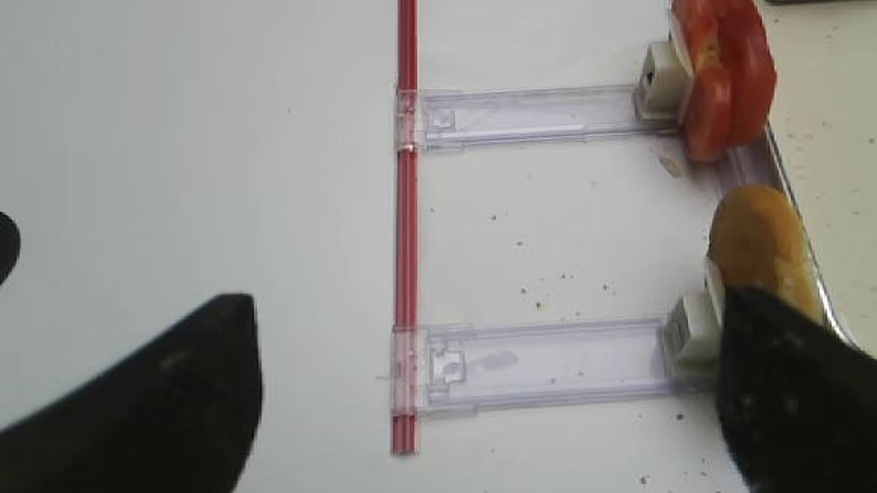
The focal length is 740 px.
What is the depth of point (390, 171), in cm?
39.0
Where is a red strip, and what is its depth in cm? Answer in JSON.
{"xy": [404, 424], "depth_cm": 31.8}
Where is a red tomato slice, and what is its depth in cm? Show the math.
Position in the image: (706, 121)
Endpoints: (706, 67), (706, 161)
Size in pixels = 161 − 67 = 94 px
Actual size ≈ 4.5 cm
Distance from the camera = focal length × actual size ÷ size in pixels = 740 × 4.5 ÷ 94 = 35.4 cm
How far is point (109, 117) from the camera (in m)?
0.41
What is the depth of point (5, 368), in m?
0.34
